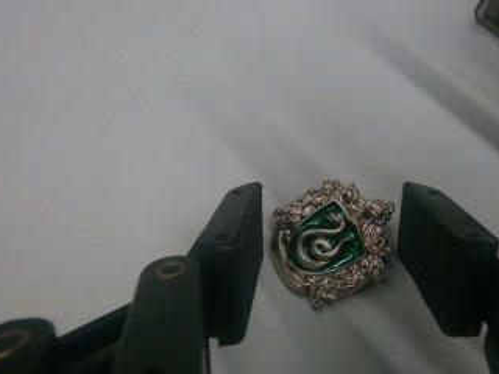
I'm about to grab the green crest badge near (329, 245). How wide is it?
~4 cm
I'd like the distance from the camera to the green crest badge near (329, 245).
~10 cm
